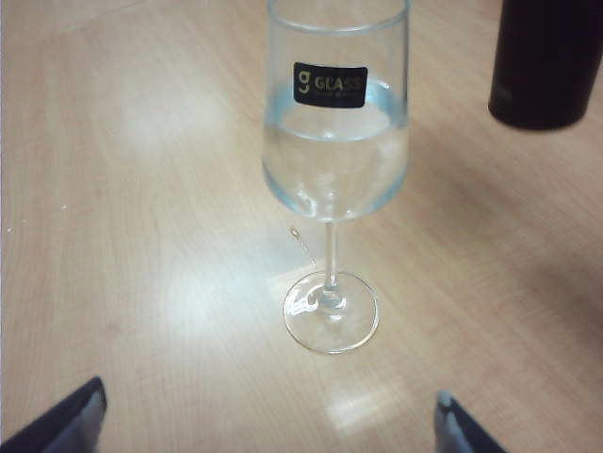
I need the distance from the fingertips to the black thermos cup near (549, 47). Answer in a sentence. The straight-line distance between the gripper tips and the black thermos cup near (549, 47) is 27.7 cm.
